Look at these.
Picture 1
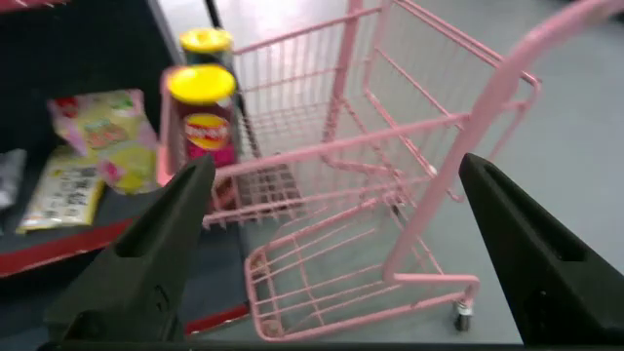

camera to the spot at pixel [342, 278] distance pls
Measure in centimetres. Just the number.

96.6

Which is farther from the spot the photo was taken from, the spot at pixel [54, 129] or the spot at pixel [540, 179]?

spot at pixel [540, 179]

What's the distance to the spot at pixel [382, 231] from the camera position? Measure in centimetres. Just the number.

107.0

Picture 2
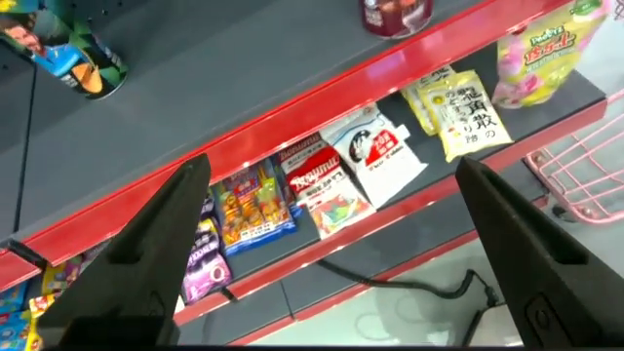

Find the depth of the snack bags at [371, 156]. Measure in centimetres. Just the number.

66.1

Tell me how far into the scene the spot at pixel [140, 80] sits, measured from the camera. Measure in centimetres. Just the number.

37.3

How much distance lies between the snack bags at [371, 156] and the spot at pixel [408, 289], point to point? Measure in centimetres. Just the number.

57.9

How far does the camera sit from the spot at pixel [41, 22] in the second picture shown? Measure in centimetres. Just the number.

29.8

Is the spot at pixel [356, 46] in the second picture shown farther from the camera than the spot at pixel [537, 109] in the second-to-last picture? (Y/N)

N.

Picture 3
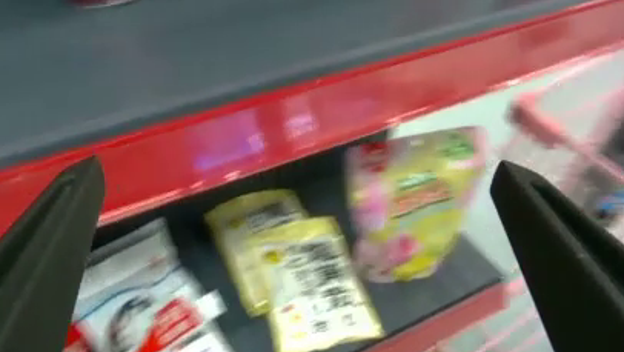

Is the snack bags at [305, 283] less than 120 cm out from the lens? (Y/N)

Y.

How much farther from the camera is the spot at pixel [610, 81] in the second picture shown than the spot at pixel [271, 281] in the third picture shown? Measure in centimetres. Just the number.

44.6

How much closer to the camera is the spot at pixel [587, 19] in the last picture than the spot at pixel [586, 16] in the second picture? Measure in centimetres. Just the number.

15.6

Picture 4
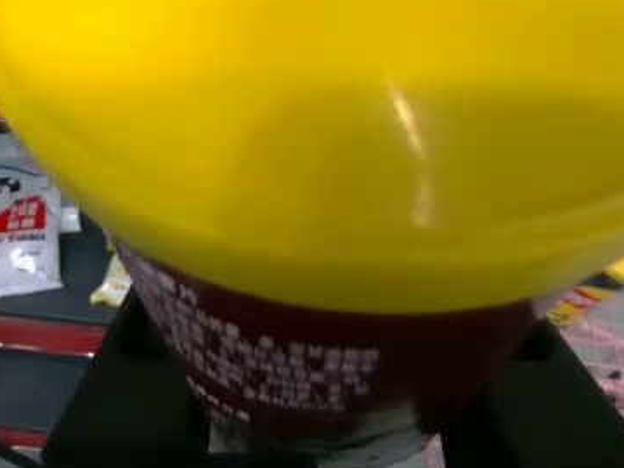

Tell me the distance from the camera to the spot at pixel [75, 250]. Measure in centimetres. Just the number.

69.9

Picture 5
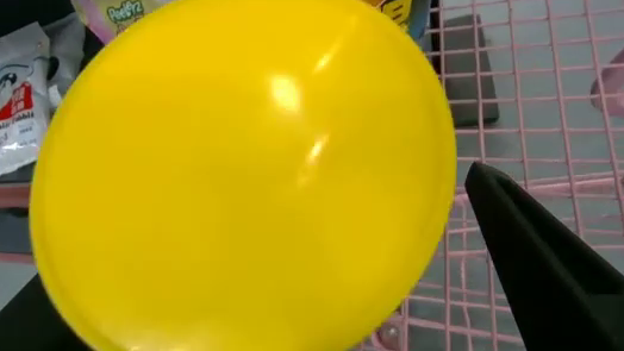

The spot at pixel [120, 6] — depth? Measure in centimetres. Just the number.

35.4

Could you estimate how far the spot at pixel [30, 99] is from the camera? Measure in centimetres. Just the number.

54.8

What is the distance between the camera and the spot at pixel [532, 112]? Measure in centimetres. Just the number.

97.8

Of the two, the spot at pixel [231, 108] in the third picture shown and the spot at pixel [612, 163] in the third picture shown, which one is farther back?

spot at pixel [612, 163] in the third picture shown

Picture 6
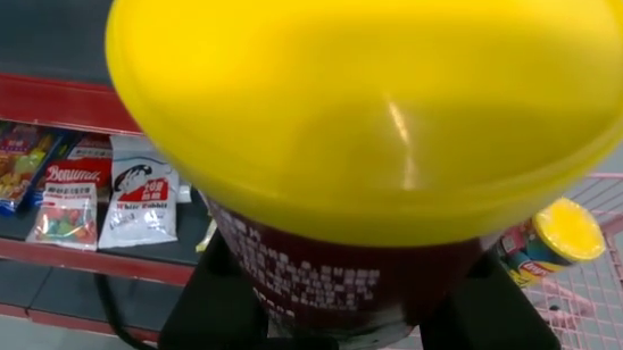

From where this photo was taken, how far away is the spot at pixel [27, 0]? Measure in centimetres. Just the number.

36.5

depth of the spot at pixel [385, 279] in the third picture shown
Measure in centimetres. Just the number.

67.9

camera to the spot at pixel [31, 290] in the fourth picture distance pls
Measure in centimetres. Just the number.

66.2

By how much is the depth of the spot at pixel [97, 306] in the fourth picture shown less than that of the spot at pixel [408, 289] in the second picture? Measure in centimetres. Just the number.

36.5

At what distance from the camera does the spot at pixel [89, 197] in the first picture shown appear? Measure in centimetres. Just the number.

65.1

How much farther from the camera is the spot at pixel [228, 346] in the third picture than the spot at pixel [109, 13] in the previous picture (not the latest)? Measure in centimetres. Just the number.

23.0

